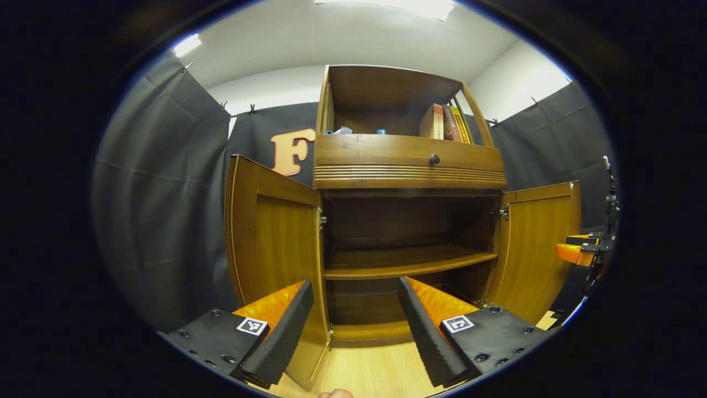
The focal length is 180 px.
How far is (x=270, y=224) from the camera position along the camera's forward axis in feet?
0.594

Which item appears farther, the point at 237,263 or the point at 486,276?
the point at 486,276

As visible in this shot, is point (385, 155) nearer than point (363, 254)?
Yes

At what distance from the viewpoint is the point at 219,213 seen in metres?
0.774

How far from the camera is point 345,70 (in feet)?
1.805

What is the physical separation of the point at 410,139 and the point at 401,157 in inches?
2.68

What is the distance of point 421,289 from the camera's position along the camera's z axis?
11.1 centimetres

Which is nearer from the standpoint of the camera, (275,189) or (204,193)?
(275,189)

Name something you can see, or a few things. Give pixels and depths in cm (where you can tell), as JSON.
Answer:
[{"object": "shelf", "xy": [406, 261], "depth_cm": 51.4}, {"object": "wooden floor", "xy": [364, 370]}]

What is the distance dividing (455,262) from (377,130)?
61.6cm

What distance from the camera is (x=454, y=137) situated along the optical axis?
1.824 feet

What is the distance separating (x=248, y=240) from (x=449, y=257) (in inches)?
22.72

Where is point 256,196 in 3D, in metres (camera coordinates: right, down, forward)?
(-0.090, -0.006, 0.150)

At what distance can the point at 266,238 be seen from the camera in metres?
0.170

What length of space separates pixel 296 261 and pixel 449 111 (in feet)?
2.695

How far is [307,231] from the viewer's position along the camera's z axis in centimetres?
32.4

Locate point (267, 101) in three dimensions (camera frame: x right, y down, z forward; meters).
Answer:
(-0.692, -0.931, 1.117)

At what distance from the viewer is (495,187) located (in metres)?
0.399
